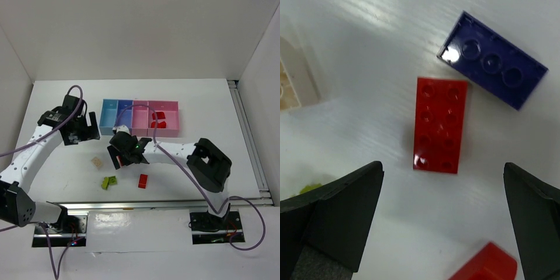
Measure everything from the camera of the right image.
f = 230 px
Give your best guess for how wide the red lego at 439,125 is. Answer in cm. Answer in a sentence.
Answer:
Edge to edge, the red lego at 439,125 spans 3.1 centimeters.
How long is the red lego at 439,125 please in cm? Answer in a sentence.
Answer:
Tip to tip, the red lego at 439,125 measures about 6.1 centimeters.
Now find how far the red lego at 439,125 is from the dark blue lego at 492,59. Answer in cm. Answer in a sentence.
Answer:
From the dark blue lego at 492,59 to the red lego at 439,125 it is 5.3 centimeters.
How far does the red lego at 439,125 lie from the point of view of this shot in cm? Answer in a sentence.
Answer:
From where the picture was taken, the red lego at 439,125 is about 14.9 centimeters away.
